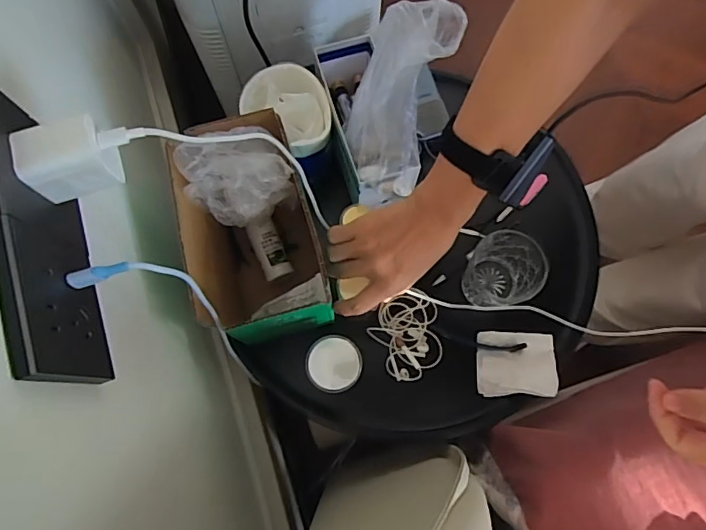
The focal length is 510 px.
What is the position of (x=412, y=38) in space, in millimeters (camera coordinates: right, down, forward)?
(61, -233, 525)

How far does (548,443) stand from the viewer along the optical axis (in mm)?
529

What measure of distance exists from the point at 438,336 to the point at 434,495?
0.207 metres

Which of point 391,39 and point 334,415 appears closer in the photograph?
point 391,39

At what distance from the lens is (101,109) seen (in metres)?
0.808

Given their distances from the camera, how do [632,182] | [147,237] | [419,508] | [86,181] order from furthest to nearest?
1. [632,182]
2. [147,237]
3. [419,508]
4. [86,181]

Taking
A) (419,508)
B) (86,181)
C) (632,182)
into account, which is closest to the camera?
(86,181)

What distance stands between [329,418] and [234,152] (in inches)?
12.62

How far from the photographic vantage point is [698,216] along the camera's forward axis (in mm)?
733

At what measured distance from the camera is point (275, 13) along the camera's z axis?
26.82 inches

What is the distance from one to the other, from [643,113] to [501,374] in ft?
2.937

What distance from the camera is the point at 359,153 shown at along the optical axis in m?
0.610

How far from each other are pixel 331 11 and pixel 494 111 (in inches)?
16.93

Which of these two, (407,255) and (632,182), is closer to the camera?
(407,255)

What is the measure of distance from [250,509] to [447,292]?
0.349 meters

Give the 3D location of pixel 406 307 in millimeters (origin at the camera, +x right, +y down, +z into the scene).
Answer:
(66, 52, 625)

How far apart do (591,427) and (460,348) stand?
0.537ft

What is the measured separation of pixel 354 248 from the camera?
1.621ft

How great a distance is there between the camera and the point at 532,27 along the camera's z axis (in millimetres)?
334

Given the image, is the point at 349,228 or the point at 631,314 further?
the point at 631,314

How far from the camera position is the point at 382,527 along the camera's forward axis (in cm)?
41.6

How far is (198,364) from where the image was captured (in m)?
0.572

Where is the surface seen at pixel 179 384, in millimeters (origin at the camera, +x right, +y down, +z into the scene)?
(-187, 129, 548)
